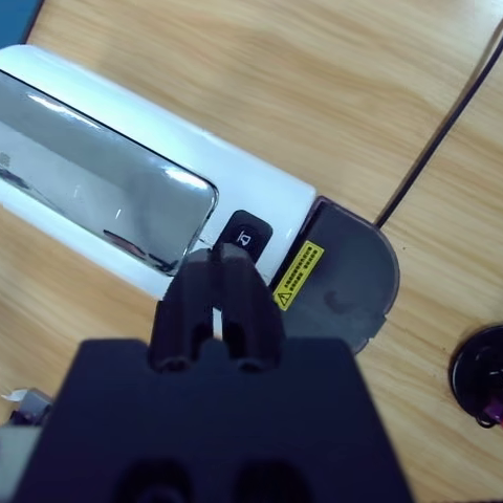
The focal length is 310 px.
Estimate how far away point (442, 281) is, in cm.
33.1
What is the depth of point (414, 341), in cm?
34.2
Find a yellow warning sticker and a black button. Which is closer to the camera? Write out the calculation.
Yellow warning sticker: at (310, 254), depth ≈ 19.0 cm
Black button: at (249, 233), depth ≈ 14.3 cm
Comparison: 14.3 < 19.0
Closer to the camera: black button
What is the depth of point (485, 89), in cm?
30.4
